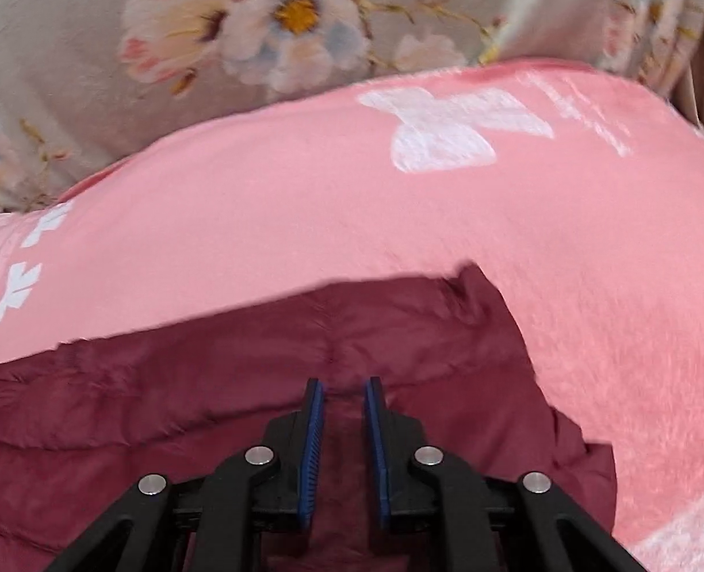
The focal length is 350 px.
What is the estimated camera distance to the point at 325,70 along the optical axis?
1.568 feet

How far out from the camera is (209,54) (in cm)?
39.4

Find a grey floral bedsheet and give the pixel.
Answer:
[55, 66]

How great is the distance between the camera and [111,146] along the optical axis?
17.86 inches

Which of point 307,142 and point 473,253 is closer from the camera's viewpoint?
point 473,253

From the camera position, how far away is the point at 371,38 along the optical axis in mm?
446

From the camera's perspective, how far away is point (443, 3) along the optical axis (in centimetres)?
40.1

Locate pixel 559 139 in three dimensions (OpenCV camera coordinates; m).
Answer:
(0.239, -0.170, 0.333)

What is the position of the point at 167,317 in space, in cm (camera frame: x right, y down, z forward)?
(-13.9, 2.3, 24.2)

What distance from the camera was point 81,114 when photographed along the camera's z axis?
379mm

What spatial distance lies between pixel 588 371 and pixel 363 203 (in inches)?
8.28

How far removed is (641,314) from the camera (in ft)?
0.538

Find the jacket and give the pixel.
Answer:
(170,440)

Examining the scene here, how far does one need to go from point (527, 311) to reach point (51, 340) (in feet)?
1.290

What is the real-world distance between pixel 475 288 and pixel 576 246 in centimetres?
11.6

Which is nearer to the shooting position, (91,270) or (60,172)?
(91,270)

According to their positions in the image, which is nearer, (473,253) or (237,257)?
(473,253)

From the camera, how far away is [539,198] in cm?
25.9

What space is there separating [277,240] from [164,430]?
180mm
